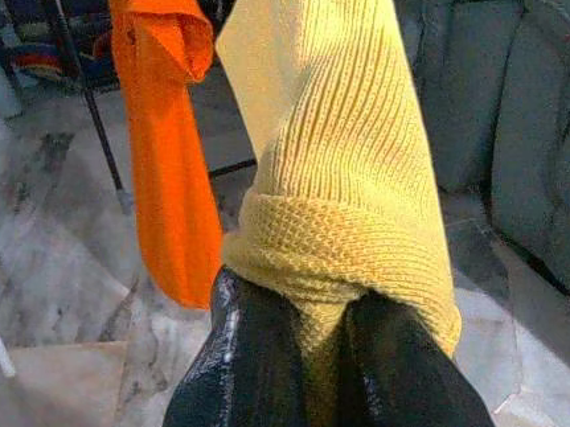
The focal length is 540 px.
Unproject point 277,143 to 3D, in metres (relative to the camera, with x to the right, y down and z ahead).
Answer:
(-0.001, -0.012, 0.092)

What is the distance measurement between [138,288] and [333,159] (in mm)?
1022

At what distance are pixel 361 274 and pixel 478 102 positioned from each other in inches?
40.73

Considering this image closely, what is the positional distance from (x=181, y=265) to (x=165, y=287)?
0.269ft

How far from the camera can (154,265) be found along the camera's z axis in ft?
3.00

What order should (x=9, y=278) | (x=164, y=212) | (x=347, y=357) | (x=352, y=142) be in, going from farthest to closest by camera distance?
(x=9, y=278)
(x=164, y=212)
(x=352, y=142)
(x=347, y=357)

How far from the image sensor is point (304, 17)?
0.366ft

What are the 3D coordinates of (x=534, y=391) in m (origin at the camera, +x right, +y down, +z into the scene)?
(0.402, 0.287, 0.851)

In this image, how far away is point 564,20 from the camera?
2.647 feet

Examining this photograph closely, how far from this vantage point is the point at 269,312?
0.07 m

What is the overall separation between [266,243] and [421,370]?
0.090 ft

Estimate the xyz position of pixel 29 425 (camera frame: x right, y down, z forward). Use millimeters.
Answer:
(-407, 337, 822)

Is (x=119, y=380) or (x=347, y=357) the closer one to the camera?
(x=347, y=357)

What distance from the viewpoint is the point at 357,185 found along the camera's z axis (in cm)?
8.5

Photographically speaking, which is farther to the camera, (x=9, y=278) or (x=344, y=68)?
(x=9, y=278)

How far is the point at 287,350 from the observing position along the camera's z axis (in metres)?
0.06

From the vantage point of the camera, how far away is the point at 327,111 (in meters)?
0.10

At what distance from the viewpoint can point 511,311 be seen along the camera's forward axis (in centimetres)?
97.7

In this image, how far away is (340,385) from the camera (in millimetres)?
71

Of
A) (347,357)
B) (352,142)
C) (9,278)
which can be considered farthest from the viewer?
(9,278)

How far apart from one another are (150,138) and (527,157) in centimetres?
63.5

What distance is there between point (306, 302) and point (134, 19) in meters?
0.64

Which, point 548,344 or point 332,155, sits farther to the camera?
point 548,344
